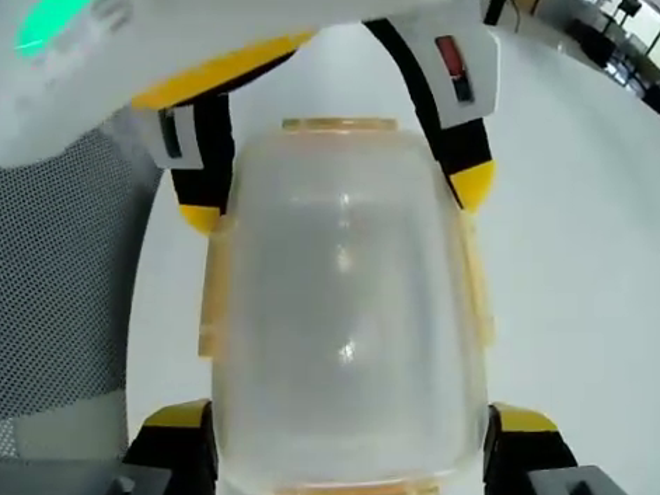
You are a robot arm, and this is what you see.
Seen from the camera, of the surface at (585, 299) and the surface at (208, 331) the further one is the surface at (585, 299).
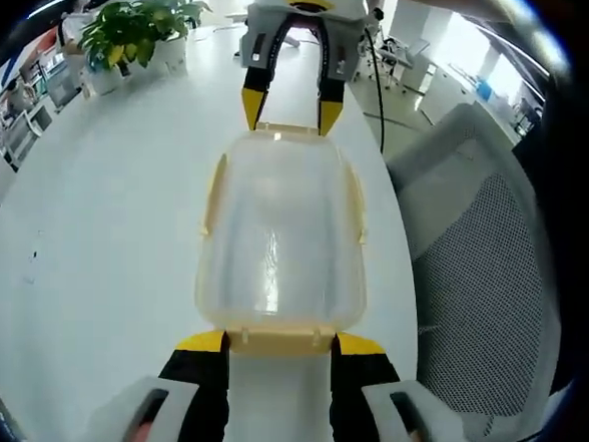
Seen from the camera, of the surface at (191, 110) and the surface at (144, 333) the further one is the surface at (191, 110).
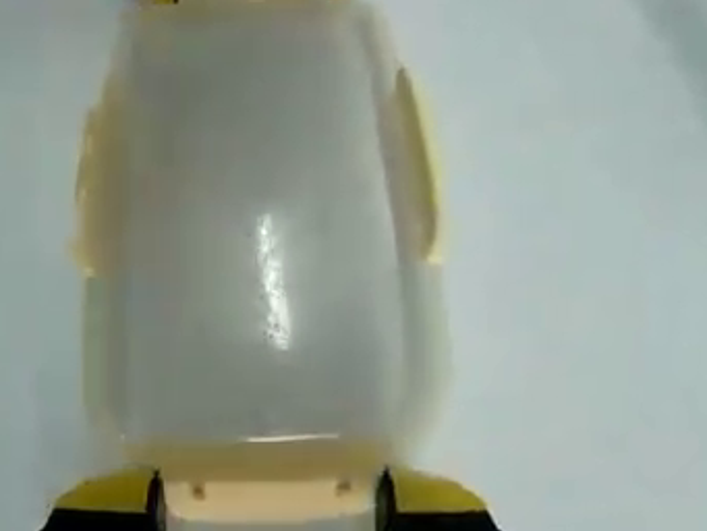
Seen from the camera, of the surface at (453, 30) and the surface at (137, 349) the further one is the surface at (453, 30).
